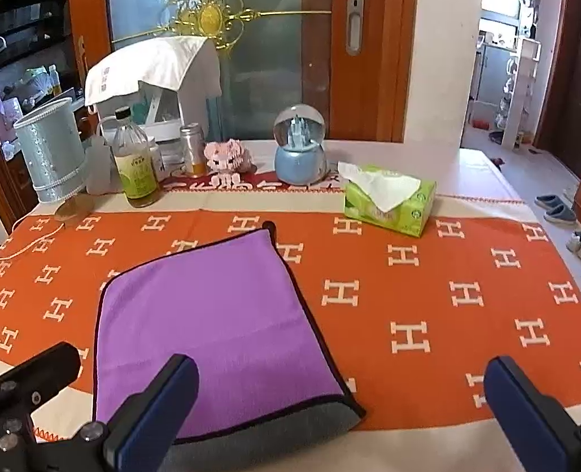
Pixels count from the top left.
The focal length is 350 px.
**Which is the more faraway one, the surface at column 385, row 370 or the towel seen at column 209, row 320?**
the towel seen at column 209, row 320

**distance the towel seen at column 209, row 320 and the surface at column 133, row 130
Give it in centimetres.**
39.7 cm

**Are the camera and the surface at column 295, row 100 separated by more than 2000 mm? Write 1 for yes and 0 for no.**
0

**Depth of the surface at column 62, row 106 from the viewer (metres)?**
0.520 m

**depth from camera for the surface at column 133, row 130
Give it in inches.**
23.0 in

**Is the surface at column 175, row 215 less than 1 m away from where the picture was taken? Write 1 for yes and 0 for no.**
1

